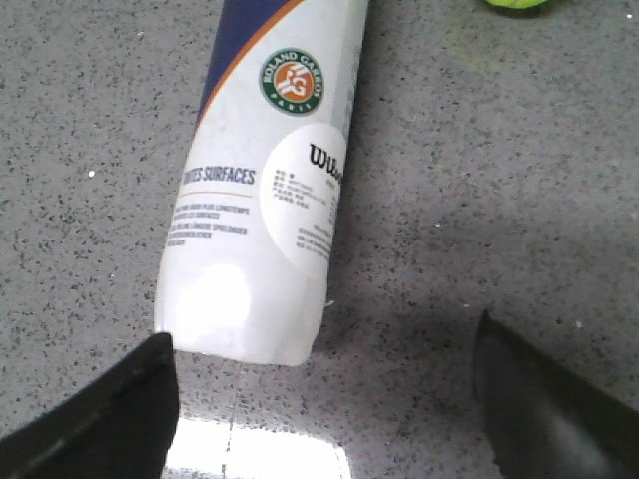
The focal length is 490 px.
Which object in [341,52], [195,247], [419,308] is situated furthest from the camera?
[419,308]

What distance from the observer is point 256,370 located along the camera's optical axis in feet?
0.82

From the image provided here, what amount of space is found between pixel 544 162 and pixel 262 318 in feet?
0.58

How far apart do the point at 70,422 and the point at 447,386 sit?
0.651 ft

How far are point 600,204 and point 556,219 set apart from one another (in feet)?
0.08

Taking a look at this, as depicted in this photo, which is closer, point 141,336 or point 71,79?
point 141,336

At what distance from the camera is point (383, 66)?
29.1cm

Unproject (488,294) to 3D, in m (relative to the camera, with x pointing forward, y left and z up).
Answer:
(0.250, -0.087, -0.034)

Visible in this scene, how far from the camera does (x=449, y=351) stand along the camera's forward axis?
245 millimetres

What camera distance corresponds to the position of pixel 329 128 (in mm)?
217

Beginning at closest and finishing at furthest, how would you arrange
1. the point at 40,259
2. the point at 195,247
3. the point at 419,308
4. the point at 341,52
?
1. the point at 195,247
2. the point at 341,52
3. the point at 419,308
4. the point at 40,259

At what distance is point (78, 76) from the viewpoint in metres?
0.31

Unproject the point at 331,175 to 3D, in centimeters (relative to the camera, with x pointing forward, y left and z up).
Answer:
(21.8, -0.7, 2.3)

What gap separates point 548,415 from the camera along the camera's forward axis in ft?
0.27

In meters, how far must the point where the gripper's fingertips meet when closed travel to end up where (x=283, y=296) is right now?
0.08

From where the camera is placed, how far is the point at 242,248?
193 millimetres

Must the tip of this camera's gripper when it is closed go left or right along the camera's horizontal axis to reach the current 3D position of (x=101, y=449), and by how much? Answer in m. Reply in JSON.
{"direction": "left", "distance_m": 0.037}

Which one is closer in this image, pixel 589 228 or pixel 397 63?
pixel 589 228

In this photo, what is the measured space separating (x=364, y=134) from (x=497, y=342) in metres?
0.20

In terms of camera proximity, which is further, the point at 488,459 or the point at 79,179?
the point at 79,179

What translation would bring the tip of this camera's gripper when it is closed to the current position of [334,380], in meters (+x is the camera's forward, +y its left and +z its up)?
(0.129, -0.006, -0.044)

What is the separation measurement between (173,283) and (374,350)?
10.8 cm

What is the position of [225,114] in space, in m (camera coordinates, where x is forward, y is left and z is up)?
(0.209, 0.039, 0.048)

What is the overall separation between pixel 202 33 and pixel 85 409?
274 mm

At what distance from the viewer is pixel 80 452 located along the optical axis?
71 millimetres

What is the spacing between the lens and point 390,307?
0.829 feet

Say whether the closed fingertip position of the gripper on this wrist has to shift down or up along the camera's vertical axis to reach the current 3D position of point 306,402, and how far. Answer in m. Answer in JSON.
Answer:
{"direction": "down", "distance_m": 0.055}
